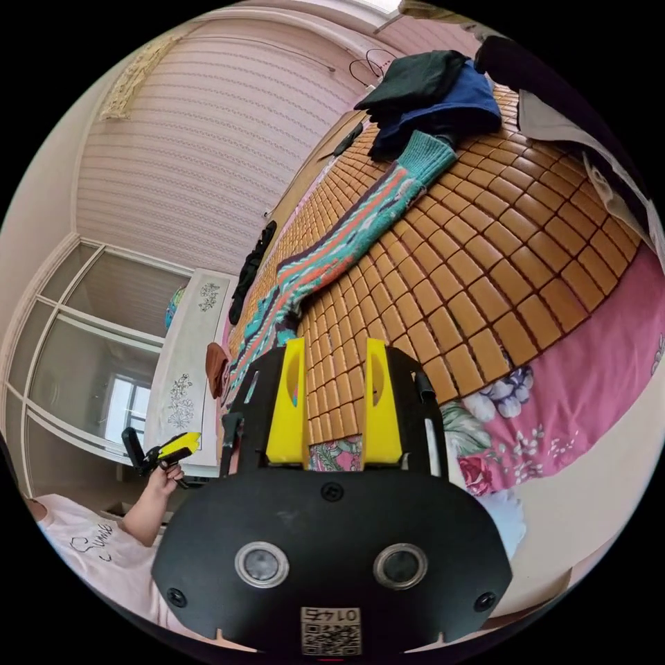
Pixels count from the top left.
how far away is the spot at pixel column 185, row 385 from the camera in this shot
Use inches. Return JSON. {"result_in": 46.6}
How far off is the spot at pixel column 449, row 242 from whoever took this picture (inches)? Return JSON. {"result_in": 6.8}
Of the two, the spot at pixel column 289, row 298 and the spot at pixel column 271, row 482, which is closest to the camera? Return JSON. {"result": "spot at pixel column 271, row 482"}
